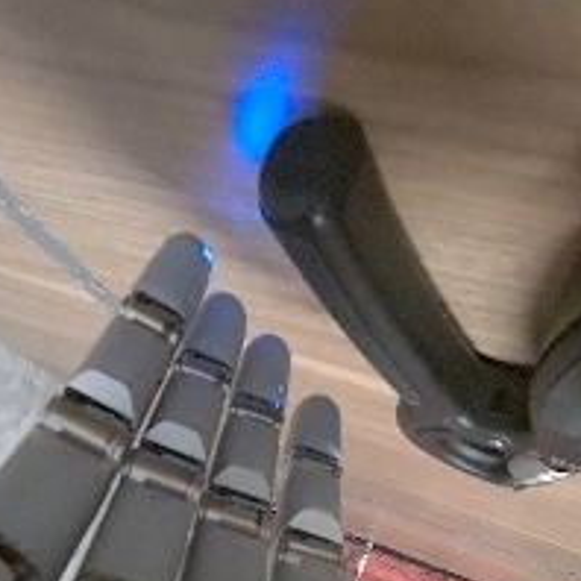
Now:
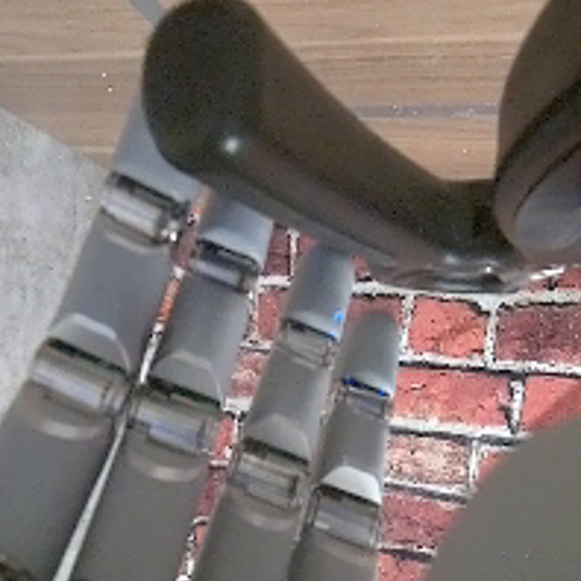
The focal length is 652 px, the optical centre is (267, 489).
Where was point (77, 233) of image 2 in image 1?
hidden
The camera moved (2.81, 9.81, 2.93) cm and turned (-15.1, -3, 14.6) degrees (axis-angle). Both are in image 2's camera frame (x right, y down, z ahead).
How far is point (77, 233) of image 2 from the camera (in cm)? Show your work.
Match in image 1: hidden, so can't triangulate
Estimated depth ≈ 66.9 cm
